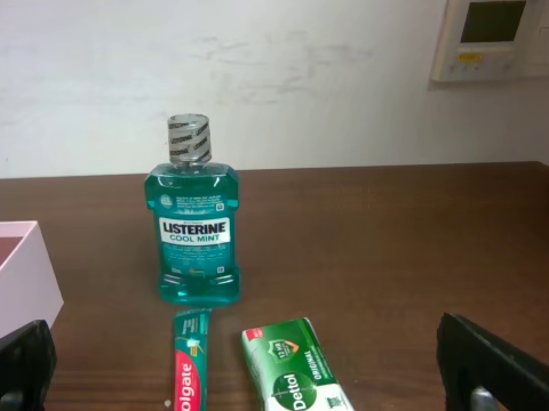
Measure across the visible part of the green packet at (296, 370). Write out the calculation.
Physical span ≈ 5.3 cm
Edge pixels: (256, 386), (325, 360)
Span in pixels = √((325 - 256)² + (386 - 360)²) = 74 px
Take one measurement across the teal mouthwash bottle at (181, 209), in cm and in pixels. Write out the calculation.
Physical span ≈ 7.2 cm
Edge pixels: (152, 210), (237, 209)
Span in pixels = √((237 - 152)² + (210 - 209)²) = 85 px
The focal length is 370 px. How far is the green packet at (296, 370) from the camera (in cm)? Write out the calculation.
Depth = focal length × physical span / span in pixels = 370 × 5.3 / 74 = 26.5 cm
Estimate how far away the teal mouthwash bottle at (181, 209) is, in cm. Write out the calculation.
Depth = focal length × physical span / span in pixels = 370 × 7.2 / 85 = 31.3 cm
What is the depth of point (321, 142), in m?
0.622
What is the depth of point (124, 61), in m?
0.547
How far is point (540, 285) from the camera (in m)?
0.368
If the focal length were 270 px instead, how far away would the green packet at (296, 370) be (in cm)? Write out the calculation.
Depth = focal length × physical span / span in pixels = 270 × 5.3 / 74 = 19.3 cm
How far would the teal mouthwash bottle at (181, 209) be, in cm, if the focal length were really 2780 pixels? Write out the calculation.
Depth = focal length × physical span / span in pixels = 2780 × 7.2 / 85 = 235.5 cm
